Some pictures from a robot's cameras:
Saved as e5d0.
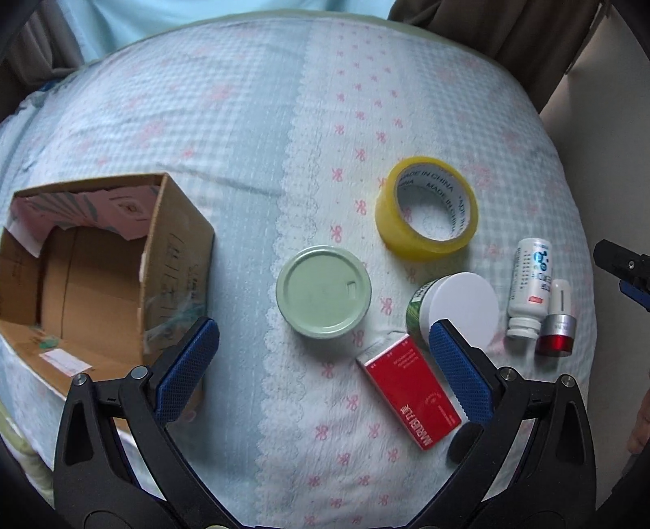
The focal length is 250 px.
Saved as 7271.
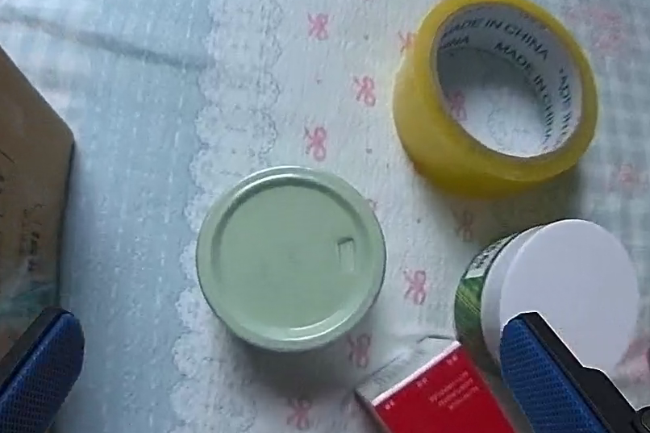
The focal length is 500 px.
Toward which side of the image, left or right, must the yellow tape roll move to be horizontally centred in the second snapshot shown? Left
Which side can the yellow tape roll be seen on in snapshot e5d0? Right
